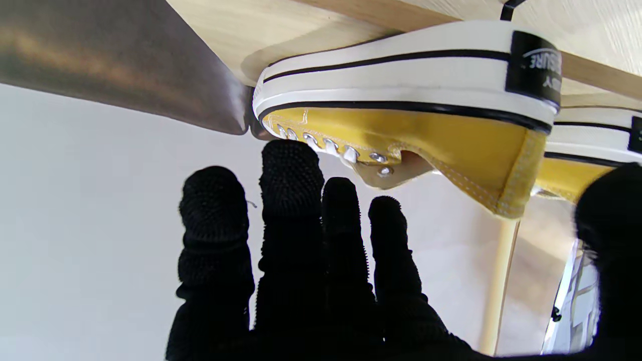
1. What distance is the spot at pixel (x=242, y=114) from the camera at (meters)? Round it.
Approximately 0.30 m.
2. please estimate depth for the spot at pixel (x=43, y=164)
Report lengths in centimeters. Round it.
It's 22 cm away.
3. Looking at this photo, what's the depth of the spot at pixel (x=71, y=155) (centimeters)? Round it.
About 23 cm.
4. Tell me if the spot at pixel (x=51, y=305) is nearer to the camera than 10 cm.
No.
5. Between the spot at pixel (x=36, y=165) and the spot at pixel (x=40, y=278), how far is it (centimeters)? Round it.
About 9 cm.
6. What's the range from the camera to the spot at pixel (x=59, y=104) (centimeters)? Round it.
About 22 cm from the camera.
